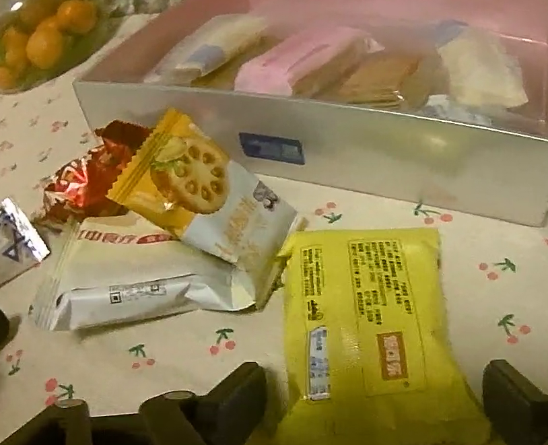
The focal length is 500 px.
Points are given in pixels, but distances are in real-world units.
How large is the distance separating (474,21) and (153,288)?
0.29 metres

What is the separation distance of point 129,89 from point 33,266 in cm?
10.0

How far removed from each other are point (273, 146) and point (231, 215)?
2.32 inches

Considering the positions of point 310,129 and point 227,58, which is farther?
point 227,58

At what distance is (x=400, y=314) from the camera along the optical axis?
0.470ft

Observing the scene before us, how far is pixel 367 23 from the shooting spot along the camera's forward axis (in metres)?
0.35

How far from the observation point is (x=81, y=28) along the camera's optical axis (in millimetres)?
407

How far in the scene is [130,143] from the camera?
234 millimetres

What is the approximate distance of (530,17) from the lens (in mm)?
302

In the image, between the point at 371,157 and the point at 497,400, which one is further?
the point at 371,157

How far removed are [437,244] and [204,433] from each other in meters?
0.12

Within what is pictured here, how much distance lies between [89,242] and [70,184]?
45 mm

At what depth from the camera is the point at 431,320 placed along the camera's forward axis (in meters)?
0.14

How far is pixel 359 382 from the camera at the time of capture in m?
0.13

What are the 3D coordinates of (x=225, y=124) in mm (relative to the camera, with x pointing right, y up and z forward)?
(-23, 45, 232)

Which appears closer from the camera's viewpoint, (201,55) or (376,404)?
(376,404)

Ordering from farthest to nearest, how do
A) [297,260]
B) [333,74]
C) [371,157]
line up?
[333,74] > [371,157] > [297,260]

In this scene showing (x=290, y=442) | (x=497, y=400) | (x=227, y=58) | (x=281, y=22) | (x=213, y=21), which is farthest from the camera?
(x=281, y=22)

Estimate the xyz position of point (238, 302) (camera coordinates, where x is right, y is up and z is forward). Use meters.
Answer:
(-0.013, -0.029, 0.184)

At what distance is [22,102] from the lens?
1.270ft

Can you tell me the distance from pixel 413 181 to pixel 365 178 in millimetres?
22

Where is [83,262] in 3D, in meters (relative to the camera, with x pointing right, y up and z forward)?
(-0.076, -0.015, 0.190)

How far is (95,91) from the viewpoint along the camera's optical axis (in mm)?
257
